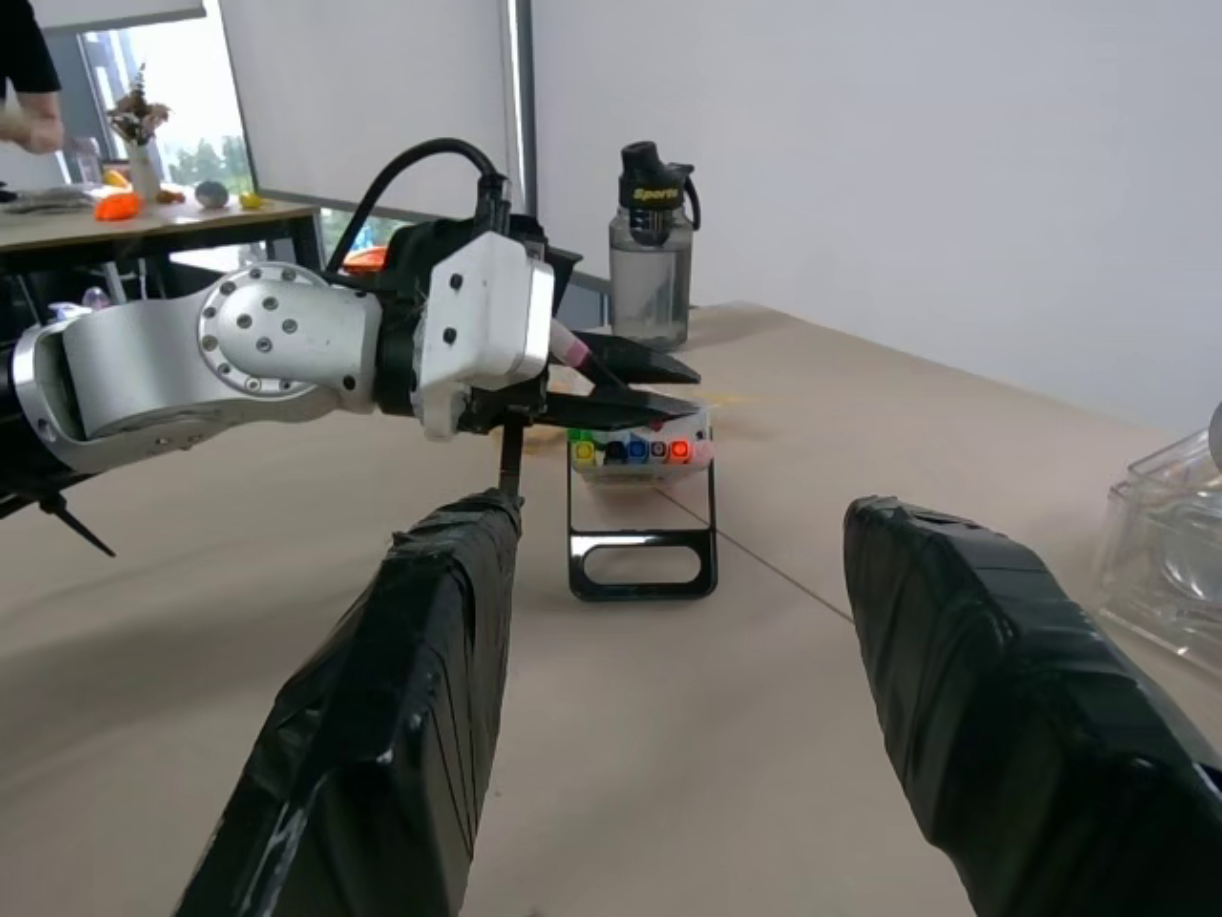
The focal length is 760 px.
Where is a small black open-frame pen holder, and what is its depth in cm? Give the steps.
Location: (625, 539)
Edge pixels: (567, 531), (714, 528)
Apparent size = √((714 - 567)² + (531 - 528)²) = 147 px
Physical size ≈ 7.5 cm
Distance from the camera = focal length · physical size / apparent size = 760 · 7.5 / 147 = 38.8 cm
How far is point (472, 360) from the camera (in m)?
0.257
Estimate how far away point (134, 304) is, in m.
0.283
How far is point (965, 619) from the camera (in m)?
0.068
